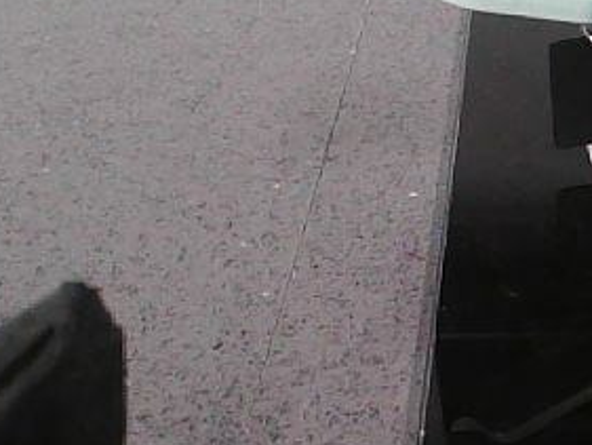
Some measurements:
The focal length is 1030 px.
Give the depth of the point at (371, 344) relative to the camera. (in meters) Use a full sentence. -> In camera coordinates, the point at (371, 344) has a depth of 0.375 meters.
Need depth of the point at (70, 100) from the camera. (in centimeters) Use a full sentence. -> The point at (70, 100) sits 55.2 centimeters from the camera.
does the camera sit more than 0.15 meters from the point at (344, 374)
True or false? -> True
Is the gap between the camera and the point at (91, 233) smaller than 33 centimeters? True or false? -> False
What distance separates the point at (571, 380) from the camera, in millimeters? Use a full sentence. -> In this image, the depth of the point at (571, 380) is roughly 339 millimeters.
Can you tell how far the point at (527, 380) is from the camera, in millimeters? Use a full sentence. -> The point at (527, 380) lies at roughly 343 millimeters from the camera.
